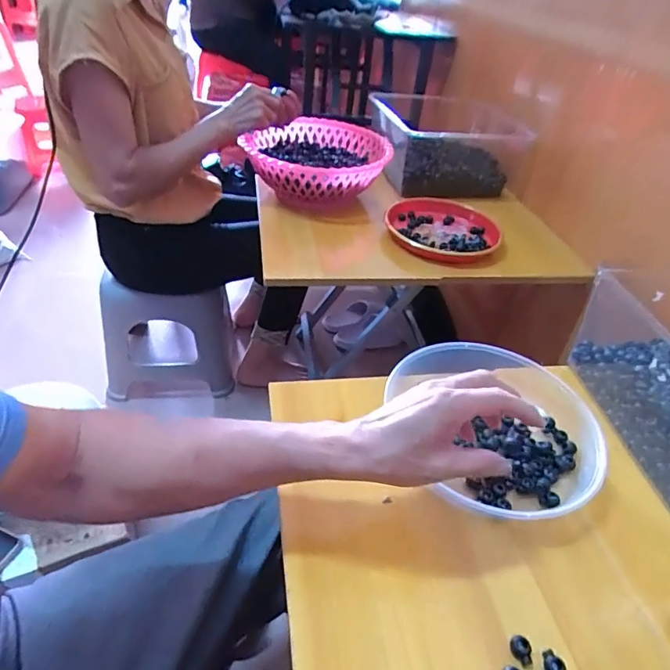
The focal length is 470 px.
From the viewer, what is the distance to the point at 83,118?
718 mm

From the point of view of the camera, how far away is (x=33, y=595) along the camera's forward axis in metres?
0.473

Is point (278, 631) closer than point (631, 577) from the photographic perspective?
No

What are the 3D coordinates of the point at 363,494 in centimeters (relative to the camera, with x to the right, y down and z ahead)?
(2.8, 15.5, 45.9)

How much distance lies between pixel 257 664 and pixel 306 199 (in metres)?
0.829

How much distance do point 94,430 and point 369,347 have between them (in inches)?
42.38

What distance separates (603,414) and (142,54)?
83.5 centimetres

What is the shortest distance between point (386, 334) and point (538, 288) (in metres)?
0.446

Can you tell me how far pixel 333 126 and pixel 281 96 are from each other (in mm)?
232

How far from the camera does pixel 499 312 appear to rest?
1.451 m

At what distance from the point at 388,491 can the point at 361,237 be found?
0.581 meters

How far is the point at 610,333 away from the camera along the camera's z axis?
0.610 metres

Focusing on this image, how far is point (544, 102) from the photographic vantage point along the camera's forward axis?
2.388 metres

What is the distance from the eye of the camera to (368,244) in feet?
3.027

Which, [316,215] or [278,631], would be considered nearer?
[278,631]

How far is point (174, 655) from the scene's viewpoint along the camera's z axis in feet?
1.469

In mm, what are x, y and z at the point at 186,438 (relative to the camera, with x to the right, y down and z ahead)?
(-113, 79, 358)

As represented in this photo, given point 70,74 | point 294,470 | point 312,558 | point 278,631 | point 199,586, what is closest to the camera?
point 294,470

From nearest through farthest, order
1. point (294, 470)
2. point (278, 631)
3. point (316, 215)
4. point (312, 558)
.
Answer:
point (294, 470), point (312, 558), point (278, 631), point (316, 215)

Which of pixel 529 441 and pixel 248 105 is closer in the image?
pixel 529 441

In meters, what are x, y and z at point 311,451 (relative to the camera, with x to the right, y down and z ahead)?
(-0.018, 0.087, 0.352)

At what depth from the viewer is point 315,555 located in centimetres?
41.8

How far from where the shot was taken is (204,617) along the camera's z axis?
475 mm
